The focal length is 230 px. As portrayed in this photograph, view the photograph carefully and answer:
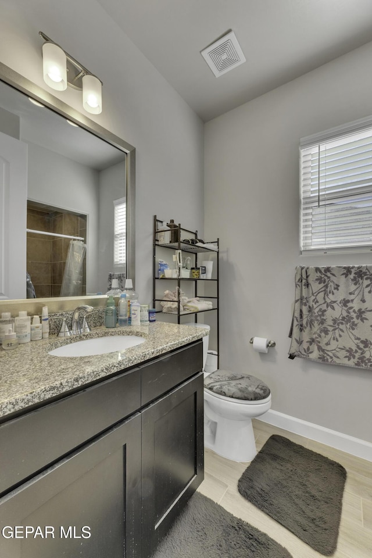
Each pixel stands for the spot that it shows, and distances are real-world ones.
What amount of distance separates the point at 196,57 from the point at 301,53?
74 centimetres

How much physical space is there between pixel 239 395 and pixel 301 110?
83.3 inches

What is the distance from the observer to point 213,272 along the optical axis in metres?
2.23

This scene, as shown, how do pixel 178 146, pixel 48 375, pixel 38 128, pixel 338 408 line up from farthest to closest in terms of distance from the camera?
pixel 178 146 > pixel 338 408 > pixel 38 128 > pixel 48 375

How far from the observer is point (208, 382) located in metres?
1.56

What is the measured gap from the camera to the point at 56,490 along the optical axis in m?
0.59

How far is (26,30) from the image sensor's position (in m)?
1.04

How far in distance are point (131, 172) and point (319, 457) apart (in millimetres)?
2226

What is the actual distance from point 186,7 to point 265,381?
2.57 m

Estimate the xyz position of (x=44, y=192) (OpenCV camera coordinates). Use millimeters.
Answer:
(-677, -416, 1122)

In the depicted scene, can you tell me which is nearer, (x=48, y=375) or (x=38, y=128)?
(x=48, y=375)

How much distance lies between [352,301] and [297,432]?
1064mm

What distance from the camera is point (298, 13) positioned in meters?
1.38

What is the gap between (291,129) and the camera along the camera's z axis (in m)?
1.85

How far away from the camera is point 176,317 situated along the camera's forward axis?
1.91 meters

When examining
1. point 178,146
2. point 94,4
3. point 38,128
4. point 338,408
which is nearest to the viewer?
point 38,128

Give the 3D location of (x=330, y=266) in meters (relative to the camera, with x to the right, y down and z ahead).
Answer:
(1.02, -0.09, 1.65)

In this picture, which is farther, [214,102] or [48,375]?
[214,102]

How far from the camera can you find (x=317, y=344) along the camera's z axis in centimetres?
168

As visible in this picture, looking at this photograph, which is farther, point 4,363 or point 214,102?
point 214,102

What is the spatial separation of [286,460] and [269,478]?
0.21 m

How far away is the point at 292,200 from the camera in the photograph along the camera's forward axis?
1830 millimetres

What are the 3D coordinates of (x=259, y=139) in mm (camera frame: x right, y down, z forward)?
(625, -1184, 1994)
